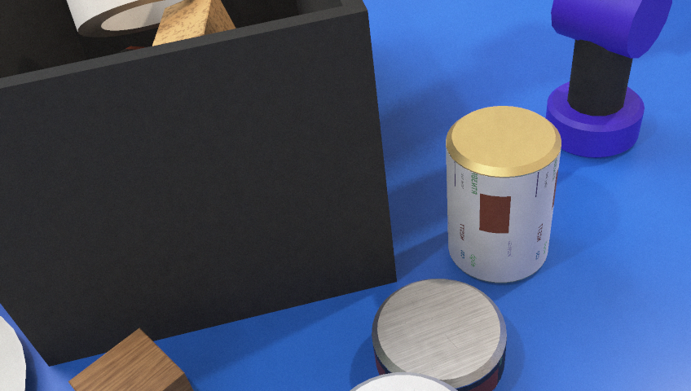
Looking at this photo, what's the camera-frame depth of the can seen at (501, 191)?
41 cm.
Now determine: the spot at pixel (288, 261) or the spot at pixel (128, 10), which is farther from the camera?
The spot at pixel (128, 10).
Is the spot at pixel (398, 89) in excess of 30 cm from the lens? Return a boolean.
True
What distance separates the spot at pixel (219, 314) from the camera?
47 cm.
